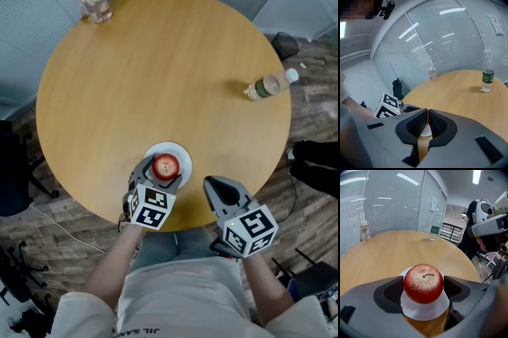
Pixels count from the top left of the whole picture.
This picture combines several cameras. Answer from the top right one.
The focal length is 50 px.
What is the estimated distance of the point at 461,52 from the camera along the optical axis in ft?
1.979

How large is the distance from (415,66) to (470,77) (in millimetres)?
952

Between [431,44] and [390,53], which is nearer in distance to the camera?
[431,44]

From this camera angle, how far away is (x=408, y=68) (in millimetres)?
1112

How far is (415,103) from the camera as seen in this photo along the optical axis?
40.9cm

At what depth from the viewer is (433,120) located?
0.080 metres

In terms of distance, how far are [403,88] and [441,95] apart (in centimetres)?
139.2

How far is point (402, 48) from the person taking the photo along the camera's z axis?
36.03 inches

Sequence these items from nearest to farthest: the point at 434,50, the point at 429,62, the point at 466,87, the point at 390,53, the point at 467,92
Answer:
1. the point at 467,92
2. the point at 466,87
3. the point at 434,50
4. the point at 429,62
5. the point at 390,53

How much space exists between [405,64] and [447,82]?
3.323ft

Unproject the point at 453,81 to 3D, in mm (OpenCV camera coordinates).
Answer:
(287, -27, 432)

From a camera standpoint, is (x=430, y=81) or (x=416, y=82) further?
(x=416, y=82)

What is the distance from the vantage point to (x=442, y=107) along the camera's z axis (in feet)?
0.836

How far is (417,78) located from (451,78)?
0.798m

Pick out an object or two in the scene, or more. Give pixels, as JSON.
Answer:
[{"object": "water bottle", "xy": [487, 76]}]

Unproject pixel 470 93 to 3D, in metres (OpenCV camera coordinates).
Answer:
(0.278, 0.055, 0.225)

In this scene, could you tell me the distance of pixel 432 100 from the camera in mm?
350

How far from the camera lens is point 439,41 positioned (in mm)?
649
